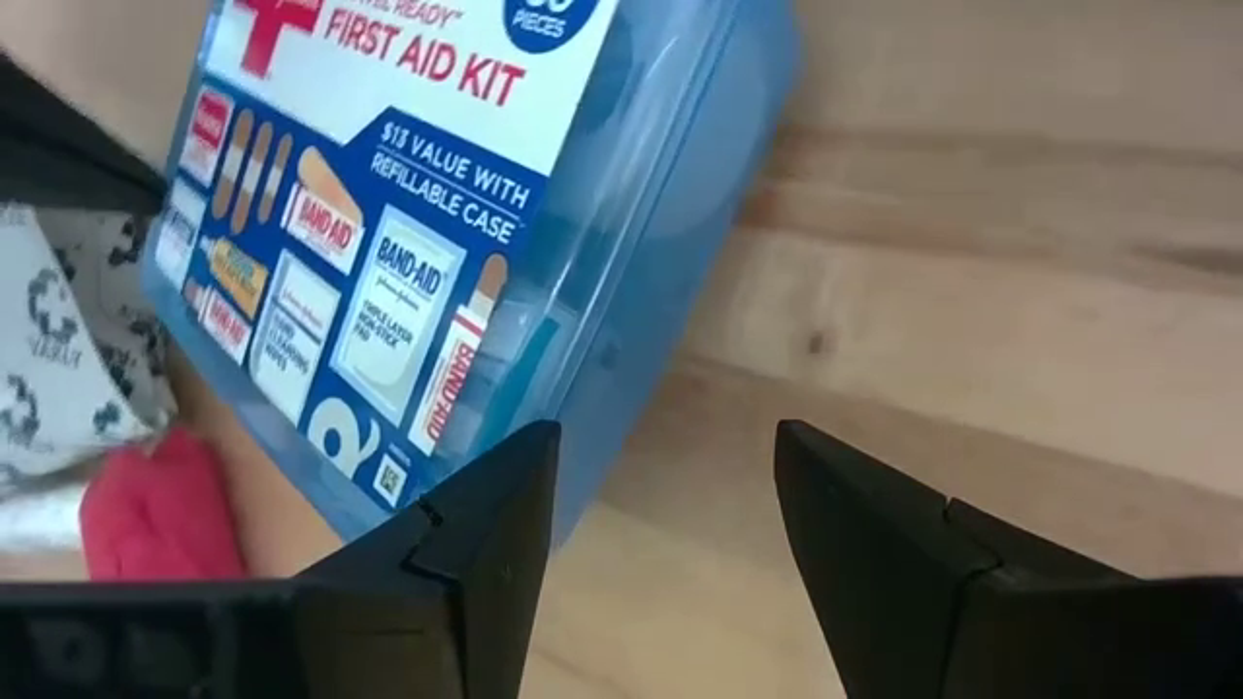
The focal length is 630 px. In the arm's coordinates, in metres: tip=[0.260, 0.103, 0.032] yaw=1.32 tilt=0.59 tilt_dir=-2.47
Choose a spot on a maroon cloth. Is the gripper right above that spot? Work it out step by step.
Maroon cloth: pixel (158, 517)
Going straight down, the gripper lands at: (735, 435)
Offset right in the image ~ -0.190 m
Offset up in the image ~ -0.039 m
Image right, in the arm's axes = (cos(yaw), sin(yaw)) = (cos(1.32), sin(1.32)) = (0.248, 0.969)
Image up, in the arm's axes = (-sin(yaw), cos(yaw)) = (-0.969, 0.248)
Move = offset right * image right + offset up * image up = -0.190 * (0.248, 0.969) + (-0.039) * (-0.969, 0.248) = (-0.009, -0.194) m
New position = tip + move = (0.260, 0.103) + (-0.009, -0.194) = (0.251, -0.091) m
Length of the move = sqrt((-0.009)**2 + (-0.194)**2) = 0.194 m
Lined up (within 0.02 m)? 0.194 >= 0.02, so no
